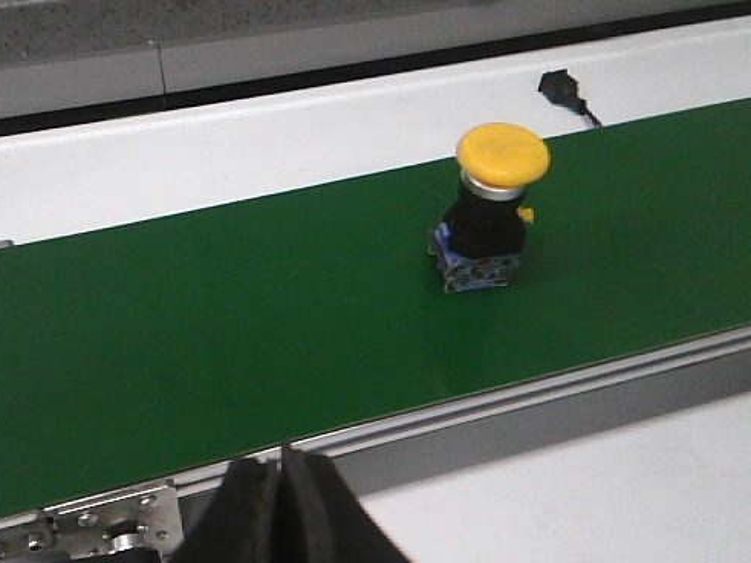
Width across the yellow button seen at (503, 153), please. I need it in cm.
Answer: My estimate is 3.7 centimetres.
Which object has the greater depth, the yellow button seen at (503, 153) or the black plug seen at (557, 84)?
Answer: Probably the black plug.
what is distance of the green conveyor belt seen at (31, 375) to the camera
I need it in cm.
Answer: Approximately 34.0 centimetres.
